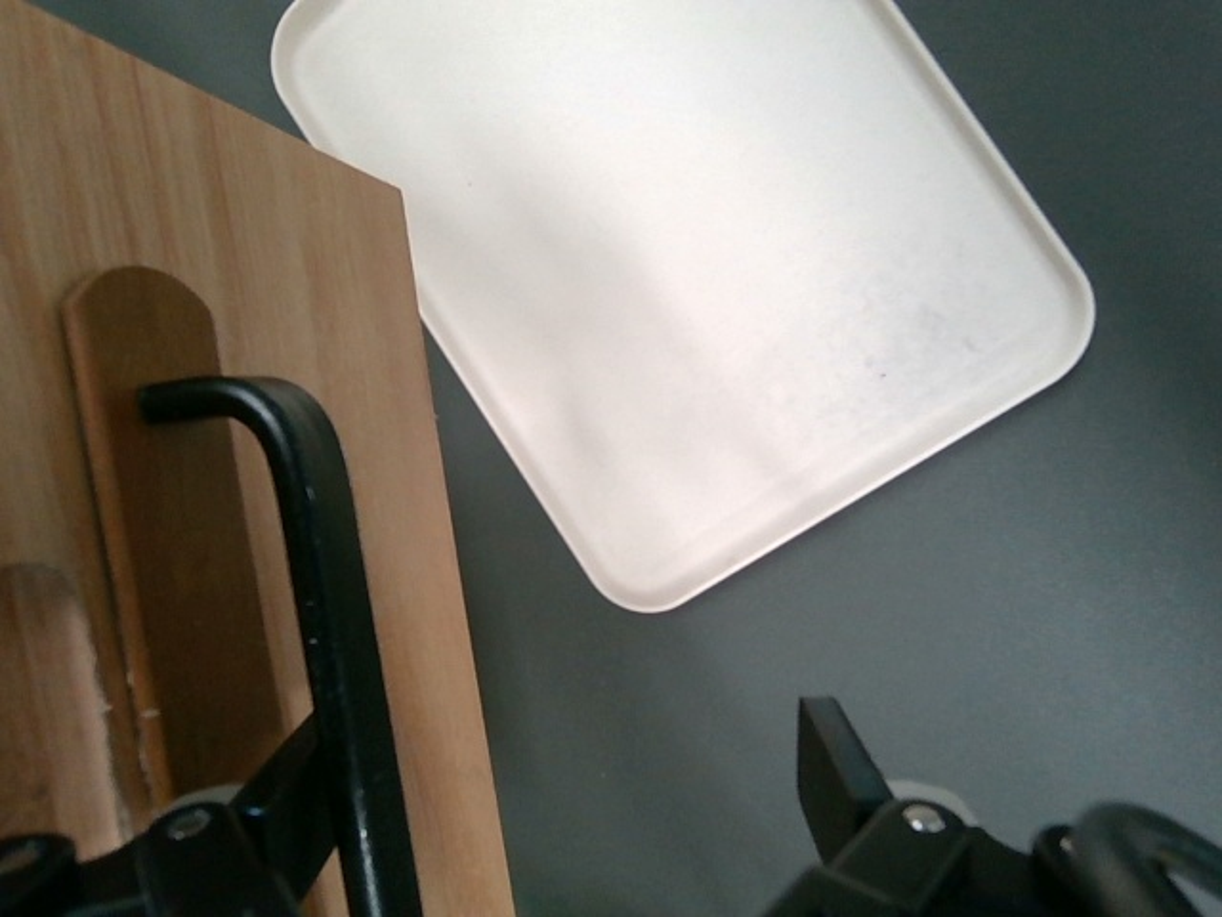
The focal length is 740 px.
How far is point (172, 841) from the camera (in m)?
0.094
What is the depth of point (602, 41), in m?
0.365
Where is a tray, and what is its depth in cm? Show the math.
Pixel: (736, 268)
Opposite edges: (440, 341), (914, 38)
Span in the image = √((914 − 440)² + (341 − 38)²) = 563 px
Physical span ≈ 27.5 cm
Depth = focal length × physical span / span in the image = 740 × 27.5 / 563 = 36.1 cm
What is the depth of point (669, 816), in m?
0.412
